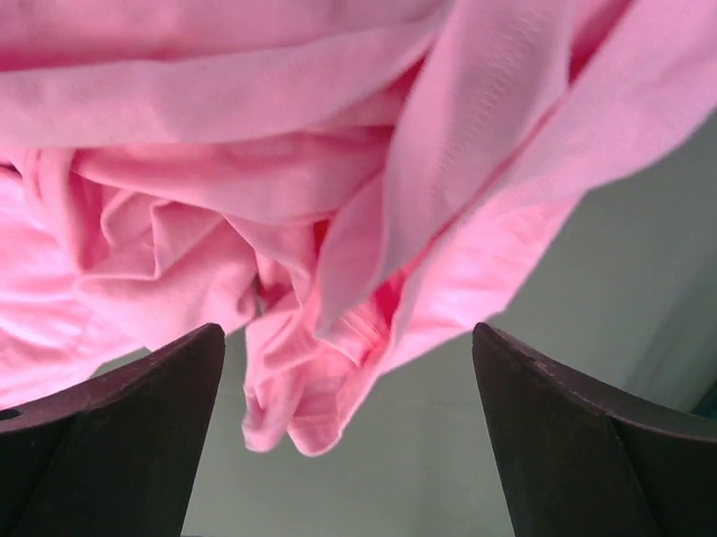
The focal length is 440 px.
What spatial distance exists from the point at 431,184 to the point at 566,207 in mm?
81

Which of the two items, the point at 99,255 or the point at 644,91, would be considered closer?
the point at 644,91

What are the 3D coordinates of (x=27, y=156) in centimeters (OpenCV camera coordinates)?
(-11.9, -4.2, 15.6)

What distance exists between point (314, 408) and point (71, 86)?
7.28 inches

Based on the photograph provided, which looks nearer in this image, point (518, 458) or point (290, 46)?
point (518, 458)

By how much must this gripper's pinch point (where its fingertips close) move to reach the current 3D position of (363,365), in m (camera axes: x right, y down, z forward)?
(0.006, 0.025, 0.064)

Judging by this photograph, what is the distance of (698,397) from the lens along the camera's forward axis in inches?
10.19

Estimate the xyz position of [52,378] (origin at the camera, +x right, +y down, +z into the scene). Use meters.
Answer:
(-0.160, 0.056, 0.227)

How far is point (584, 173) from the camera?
16.5 centimetres

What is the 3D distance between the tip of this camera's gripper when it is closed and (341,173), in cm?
5.6

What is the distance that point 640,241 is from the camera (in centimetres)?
20.5

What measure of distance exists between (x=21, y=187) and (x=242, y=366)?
14.1 centimetres

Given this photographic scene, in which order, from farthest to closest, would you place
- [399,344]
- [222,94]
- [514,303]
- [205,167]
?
1. [514,303]
2. [399,344]
3. [205,167]
4. [222,94]

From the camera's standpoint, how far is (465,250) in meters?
0.20

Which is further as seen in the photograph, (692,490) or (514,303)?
(514,303)

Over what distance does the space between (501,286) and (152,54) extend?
165 mm

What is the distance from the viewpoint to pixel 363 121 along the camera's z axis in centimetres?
14.7

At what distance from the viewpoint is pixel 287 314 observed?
19.7cm

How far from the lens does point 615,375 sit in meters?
0.25

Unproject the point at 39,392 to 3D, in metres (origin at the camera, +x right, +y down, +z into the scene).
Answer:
(-0.175, 0.066, 0.238)

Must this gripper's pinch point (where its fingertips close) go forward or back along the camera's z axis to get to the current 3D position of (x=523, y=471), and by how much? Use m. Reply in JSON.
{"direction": "back", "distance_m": 0.044}

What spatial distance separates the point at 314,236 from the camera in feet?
0.56

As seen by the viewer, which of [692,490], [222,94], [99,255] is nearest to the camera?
[692,490]

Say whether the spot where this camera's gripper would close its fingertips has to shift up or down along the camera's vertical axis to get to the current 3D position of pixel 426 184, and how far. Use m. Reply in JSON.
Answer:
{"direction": "up", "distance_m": 0.049}

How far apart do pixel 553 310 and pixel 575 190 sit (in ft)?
0.26

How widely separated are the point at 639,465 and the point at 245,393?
223 mm

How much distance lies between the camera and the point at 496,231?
19.1 centimetres
